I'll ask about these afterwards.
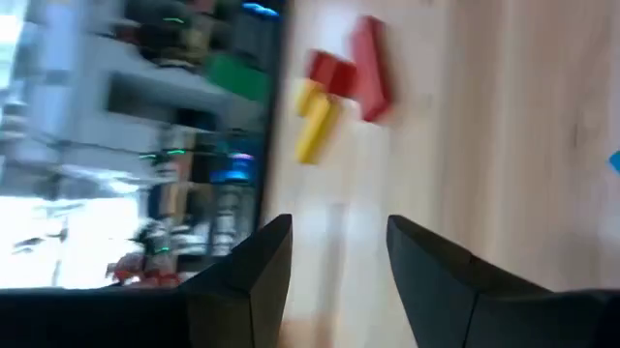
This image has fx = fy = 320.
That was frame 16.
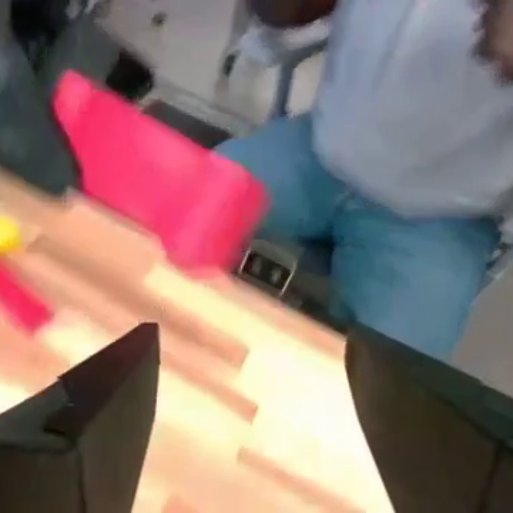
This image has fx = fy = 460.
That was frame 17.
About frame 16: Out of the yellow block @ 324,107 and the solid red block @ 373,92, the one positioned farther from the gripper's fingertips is the yellow block.
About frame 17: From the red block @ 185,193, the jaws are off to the right as seen in the photo.
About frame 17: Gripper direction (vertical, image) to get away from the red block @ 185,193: down.
